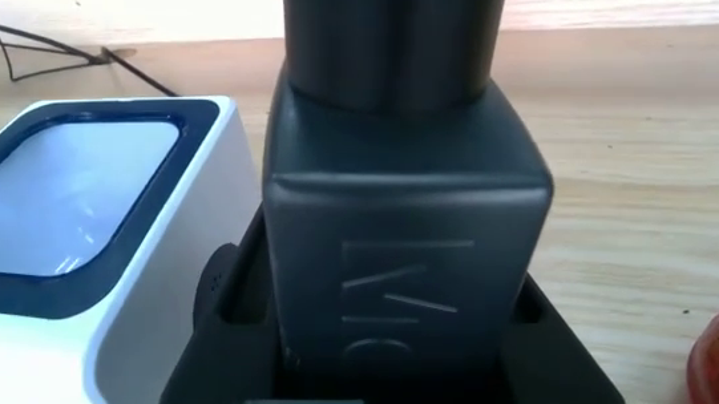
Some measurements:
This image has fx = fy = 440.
<question>delta depth point <269, 71> vs point <402, 342> (centimeters)?</question>
<answer>30.3 centimeters</answer>
<question>Depth reading at the black bottle @ <396, 238> (centimeters)?</question>
<answer>5.8 centimeters</answer>
<question>Quick one: depth of point <553, 364> (centimeters)?</question>
<answer>7.5 centimeters</answer>
<question>Distance of point <286, 172> from the lens (centimeters)?</question>
<answer>5.5 centimeters</answer>
<question>In this picture, how far from the camera is point <483, 308> (centimeters)?</question>
<answer>6.7 centimeters</answer>
<question>Camera-to-point <425, 110> range (centimeters)?</question>
<answer>6.6 centimeters</answer>
<question>Camera-to-point <479, 278> range (centimeters)?</question>
<answer>6.3 centimeters</answer>
<question>what's the real distance point <286, 172> to point <479, 278>
In centimeters, please.</question>
<answer>3.1 centimeters</answer>
